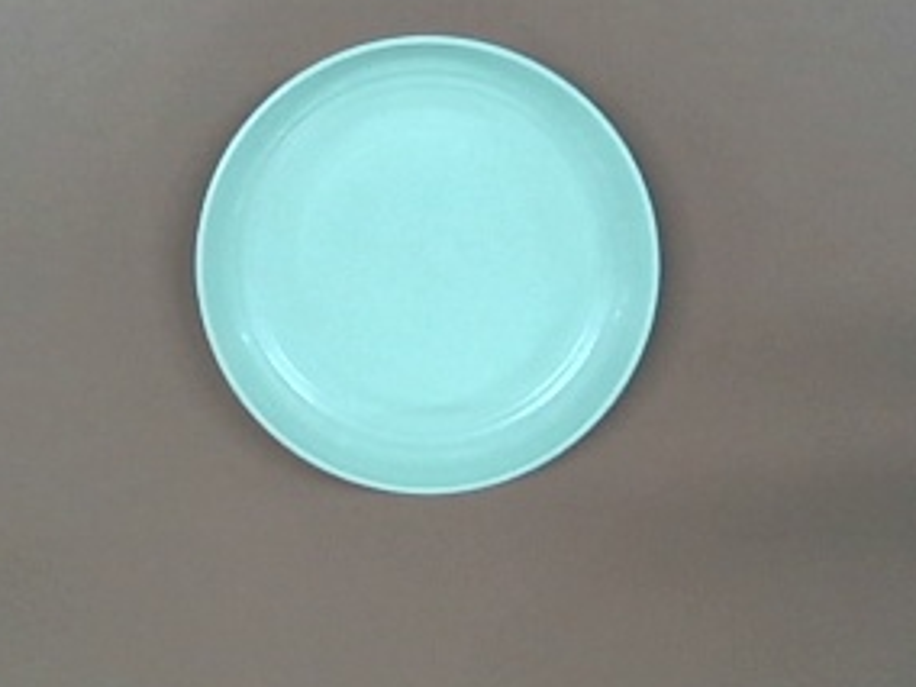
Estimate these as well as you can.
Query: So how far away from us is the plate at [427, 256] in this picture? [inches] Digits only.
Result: 21.8
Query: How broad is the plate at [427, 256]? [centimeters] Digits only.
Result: 19.9
